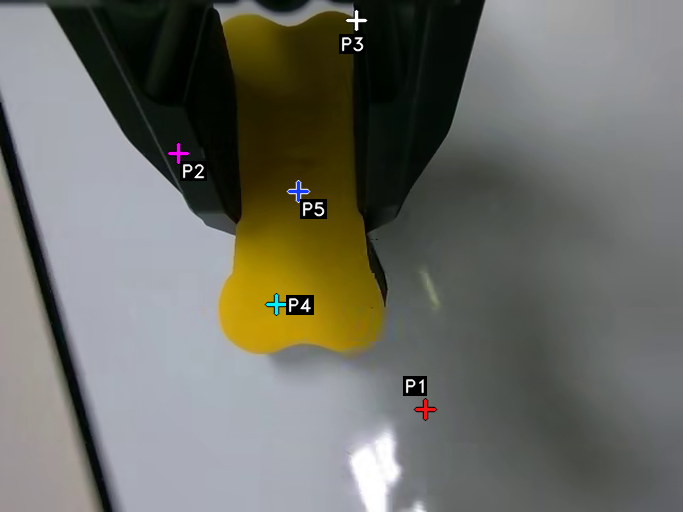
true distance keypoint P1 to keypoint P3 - 3.4 inches
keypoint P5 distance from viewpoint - 3.3 inches
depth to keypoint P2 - 2.6 inches
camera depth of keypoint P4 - 3.3 inches
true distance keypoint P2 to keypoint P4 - 1.3 inches
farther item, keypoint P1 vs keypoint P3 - keypoint P1
